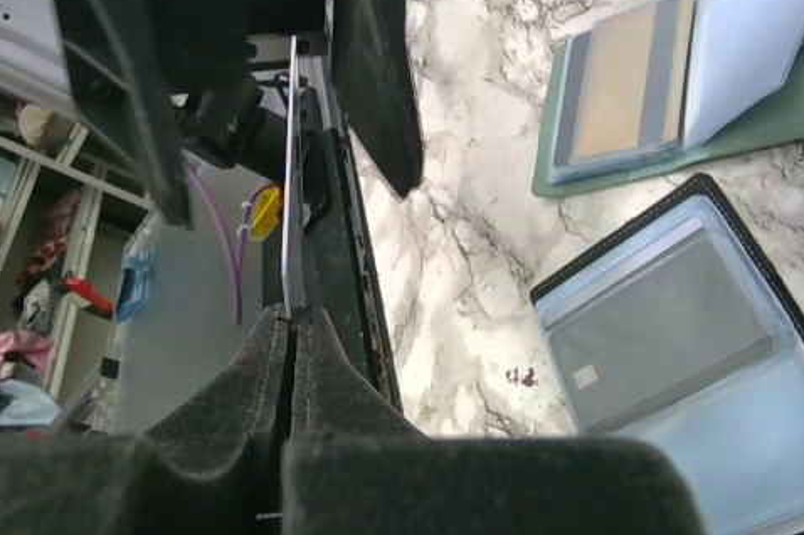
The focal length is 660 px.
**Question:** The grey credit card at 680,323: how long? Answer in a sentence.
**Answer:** End to end, the grey credit card at 680,323 spans about 8.5 cm.

